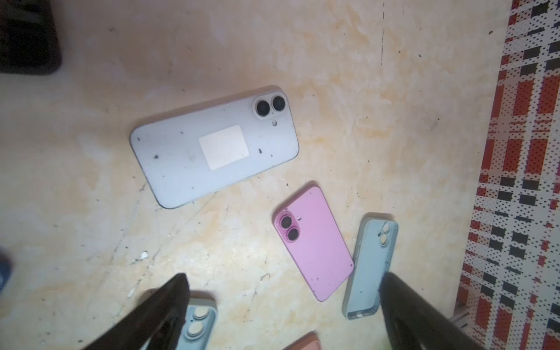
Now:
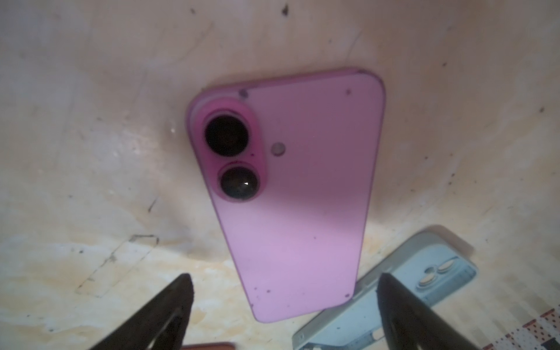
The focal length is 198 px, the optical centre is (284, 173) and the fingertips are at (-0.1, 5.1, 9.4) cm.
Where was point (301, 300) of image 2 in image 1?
[333, 277]
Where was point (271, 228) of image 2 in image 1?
[307, 246]
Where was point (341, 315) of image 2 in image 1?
[354, 279]
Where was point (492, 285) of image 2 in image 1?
[420, 226]
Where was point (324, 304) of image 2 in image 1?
[344, 275]
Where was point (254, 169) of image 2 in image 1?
[295, 227]
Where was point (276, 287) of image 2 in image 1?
[320, 274]
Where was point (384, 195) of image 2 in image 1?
[338, 213]
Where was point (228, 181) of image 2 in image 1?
[290, 235]
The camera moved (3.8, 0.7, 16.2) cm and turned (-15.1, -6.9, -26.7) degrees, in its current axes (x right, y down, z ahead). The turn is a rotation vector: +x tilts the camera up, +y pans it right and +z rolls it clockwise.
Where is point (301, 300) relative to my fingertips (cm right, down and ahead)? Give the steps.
Match in image 1: (333, 277)
Lens distortion: small
Without the rotation = (333, 277) rotated by (15.1, 6.9, 26.7) degrees = (315, 235)
Disparity in y = 235 - 300 = -65 px
Pixels from centre = 235 - 173 = 62 px
Depth = (focal length * move down - pixels from centre * move ahead) / disparity = (198 * 0.7 - 62 * 16.2) / (-65) = (138.6 - 1004.4) / (-65) = -865.8 / (-65) = 13.3 cm
Right of the camera ≈ 1.2 cm
Down from the camera ≈ 8.1 cm
Offset = (right, down, depth) - fingertips = (1.2, 8.1, 13.3) - (-0.1, 5.1, 9.4) = (1.3, 3.0, 3.9) cm
Would the fingertips close on that exact spot? no
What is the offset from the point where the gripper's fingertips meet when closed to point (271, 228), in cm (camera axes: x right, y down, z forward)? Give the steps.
Match in image 1: (307, 246)
Lens distortion: small, but non-square pixels can throw off triangulation
Depth by eye ≈ 9.6 cm
Right of the camera ≈ -0.6 cm
Down from the camera ≈ 2.5 cm
Offset = (right, down, depth) - fingertips = (-0.6, 2.5, 9.6) - (-0.1, 5.1, 9.4) = (-0.5, -2.6, 0.2) cm
Would the fingertips close on that exact spot? no
